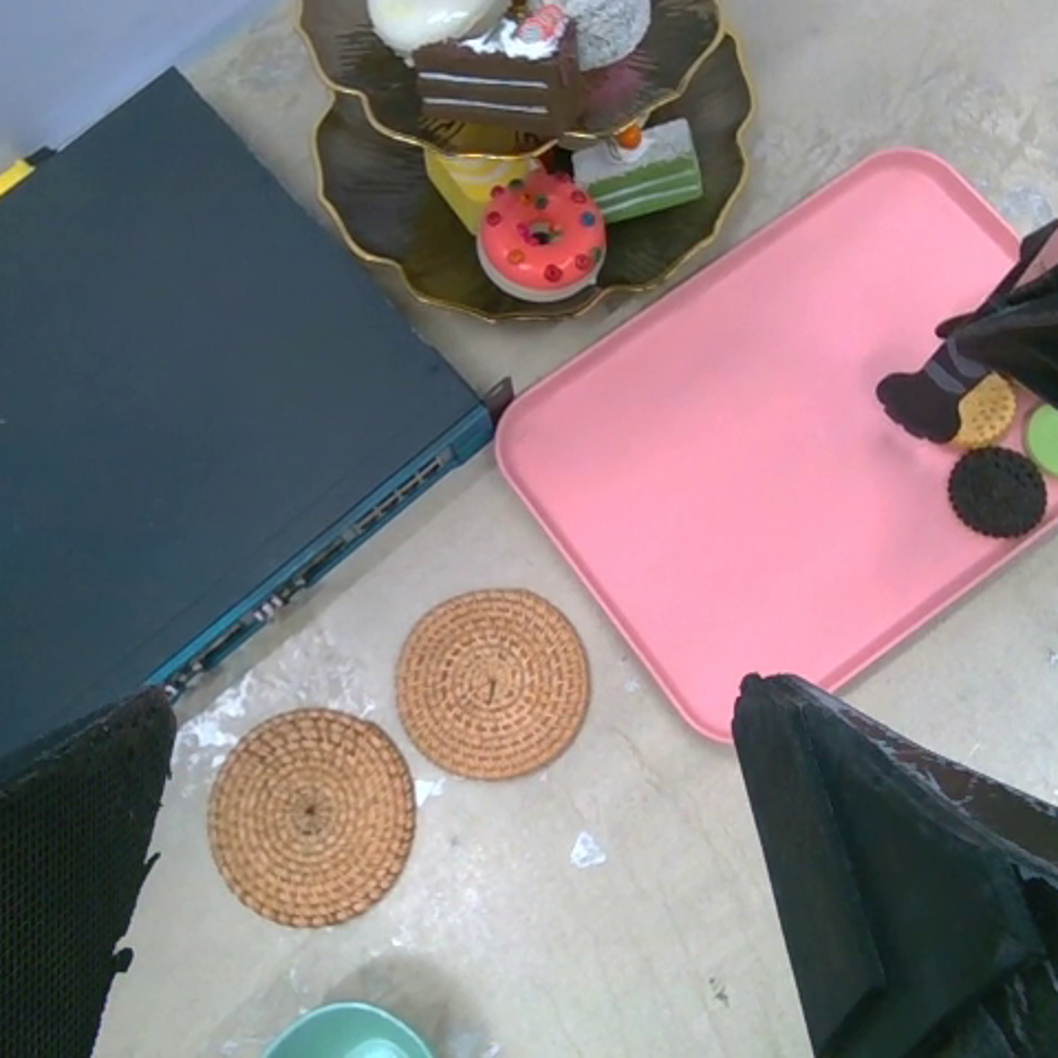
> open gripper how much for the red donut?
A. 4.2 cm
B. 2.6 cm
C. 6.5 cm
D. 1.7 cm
C. 6.5 cm
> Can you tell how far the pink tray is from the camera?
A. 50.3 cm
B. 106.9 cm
A. 50.3 cm
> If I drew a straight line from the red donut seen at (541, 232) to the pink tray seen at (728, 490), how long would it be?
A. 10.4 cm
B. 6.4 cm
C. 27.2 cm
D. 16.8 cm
D. 16.8 cm
